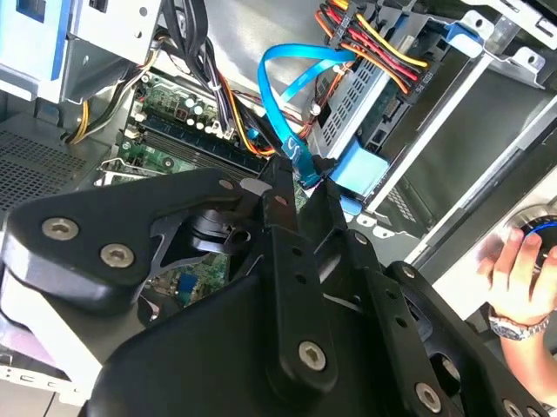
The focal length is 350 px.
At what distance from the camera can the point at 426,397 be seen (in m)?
0.065

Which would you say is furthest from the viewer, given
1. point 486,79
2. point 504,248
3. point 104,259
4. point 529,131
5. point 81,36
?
point 504,248

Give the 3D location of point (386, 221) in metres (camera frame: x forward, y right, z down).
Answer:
(0.234, 0.075, 0.010)

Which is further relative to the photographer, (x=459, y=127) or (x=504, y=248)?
(x=504, y=248)

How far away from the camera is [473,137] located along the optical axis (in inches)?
9.68

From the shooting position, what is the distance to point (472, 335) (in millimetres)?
97

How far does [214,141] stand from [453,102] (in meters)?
0.211

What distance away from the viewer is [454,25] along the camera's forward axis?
16.4 cm

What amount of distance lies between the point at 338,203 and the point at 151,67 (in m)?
0.249

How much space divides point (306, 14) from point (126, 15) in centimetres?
18.8

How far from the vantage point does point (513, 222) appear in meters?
0.417

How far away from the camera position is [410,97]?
0.176m

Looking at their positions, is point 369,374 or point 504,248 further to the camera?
point 504,248

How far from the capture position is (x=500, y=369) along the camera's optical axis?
0.087 m

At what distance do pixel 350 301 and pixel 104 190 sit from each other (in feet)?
0.233

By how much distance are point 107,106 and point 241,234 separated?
0.278 metres

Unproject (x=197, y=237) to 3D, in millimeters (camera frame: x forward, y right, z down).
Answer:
(105, -24, 9)

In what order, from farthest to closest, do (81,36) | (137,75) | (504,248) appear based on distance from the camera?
(504,248), (137,75), (81,36)

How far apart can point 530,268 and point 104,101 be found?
0.486 meters

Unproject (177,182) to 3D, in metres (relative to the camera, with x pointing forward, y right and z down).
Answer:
(0.099, -0.028, -0.007)

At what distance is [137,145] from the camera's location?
0.327 meters

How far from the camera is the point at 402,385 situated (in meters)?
0.065

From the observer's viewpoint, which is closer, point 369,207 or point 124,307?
point 124,307
